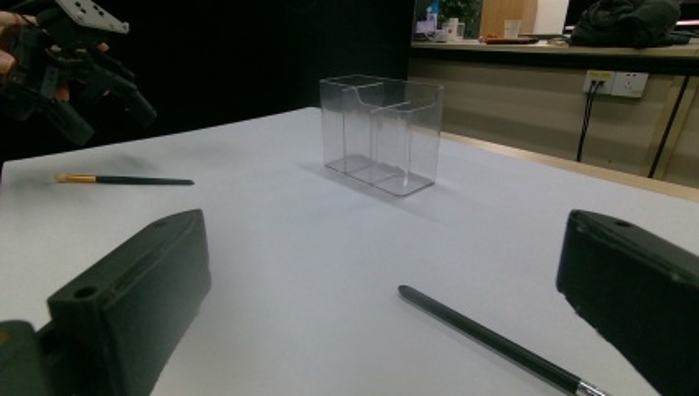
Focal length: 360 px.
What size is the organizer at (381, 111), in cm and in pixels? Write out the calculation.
True size ~ 12.4 cm
Edge pixels: (372, 186), (383, 77)
Apparent size = sqrt((383 - 372)**2 + (186 - 77)**2) = 110 px
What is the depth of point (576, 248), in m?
0.076
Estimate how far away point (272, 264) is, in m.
0.260
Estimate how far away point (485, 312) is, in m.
0.210
